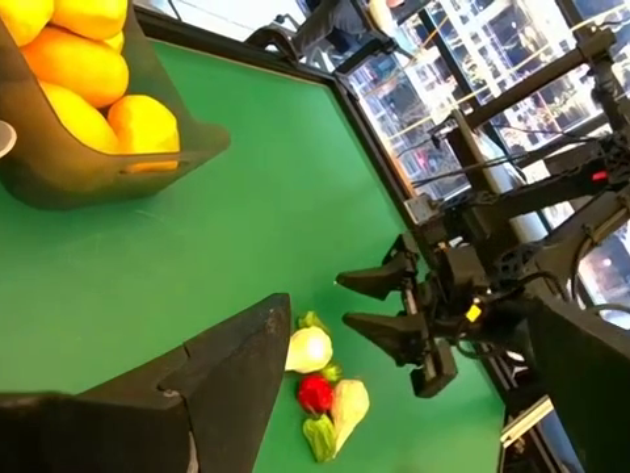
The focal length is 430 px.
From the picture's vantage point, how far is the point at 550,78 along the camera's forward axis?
996mm

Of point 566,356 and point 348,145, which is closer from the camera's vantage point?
point 566,356

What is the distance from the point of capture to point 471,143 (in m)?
1.05

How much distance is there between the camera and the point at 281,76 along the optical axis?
0.67m

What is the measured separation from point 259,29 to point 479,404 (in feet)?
2.31

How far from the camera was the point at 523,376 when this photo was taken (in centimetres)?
83.6

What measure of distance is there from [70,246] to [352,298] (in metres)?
0.32

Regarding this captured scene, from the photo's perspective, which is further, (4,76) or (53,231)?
(53,231)

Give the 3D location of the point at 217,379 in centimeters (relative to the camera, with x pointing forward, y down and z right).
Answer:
(7.0, 2.3, -1.6)

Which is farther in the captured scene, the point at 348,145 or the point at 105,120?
the point at 348,145

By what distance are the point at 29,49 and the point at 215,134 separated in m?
0.12

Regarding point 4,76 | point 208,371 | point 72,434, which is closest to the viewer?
point 72,434

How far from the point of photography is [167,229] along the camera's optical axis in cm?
36.6

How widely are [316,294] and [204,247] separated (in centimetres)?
14.9

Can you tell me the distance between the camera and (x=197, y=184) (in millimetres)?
418

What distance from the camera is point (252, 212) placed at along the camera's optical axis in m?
0.46

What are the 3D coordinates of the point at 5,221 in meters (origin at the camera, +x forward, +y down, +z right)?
(0.276, -0.009, -0.187)

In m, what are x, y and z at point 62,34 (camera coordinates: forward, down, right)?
(0.297, -0.133, -0.165)

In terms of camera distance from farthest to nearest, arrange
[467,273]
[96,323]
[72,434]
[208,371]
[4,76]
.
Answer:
[467,273]
[96,323]
[4,76]
[208,371]
[72,434]

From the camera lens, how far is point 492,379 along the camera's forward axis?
2.581ft

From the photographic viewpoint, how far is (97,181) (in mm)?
280

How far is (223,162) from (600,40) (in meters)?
0.96

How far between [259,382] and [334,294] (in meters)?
0.42
